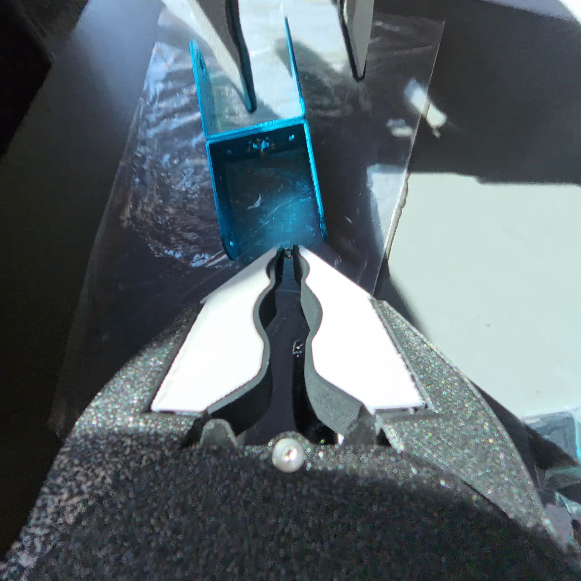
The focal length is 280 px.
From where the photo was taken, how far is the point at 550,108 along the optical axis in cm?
15.3

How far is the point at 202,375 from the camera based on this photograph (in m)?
0.07

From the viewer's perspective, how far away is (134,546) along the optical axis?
4.3 centimetres

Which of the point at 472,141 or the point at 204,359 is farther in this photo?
the point at 472,141

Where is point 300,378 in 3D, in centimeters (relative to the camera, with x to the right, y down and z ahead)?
(0.5, 5.0, 16.3)

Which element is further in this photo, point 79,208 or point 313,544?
point 79,208

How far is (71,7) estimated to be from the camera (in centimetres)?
23.8

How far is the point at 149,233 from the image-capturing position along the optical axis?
0.18 metres

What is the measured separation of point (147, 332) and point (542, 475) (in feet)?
0.76

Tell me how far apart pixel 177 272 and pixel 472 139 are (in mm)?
192

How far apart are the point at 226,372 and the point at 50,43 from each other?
0.33 m

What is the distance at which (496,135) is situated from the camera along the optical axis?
0.510 feet

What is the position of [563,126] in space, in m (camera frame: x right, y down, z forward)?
(0.153, -0.093, 0.152)

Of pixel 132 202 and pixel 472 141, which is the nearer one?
pixel 472 141

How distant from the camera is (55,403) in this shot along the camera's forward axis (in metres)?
0.18

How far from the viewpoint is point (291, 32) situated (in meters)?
0.17

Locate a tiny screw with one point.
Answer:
[288,249]

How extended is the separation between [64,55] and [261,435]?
0.925 feet
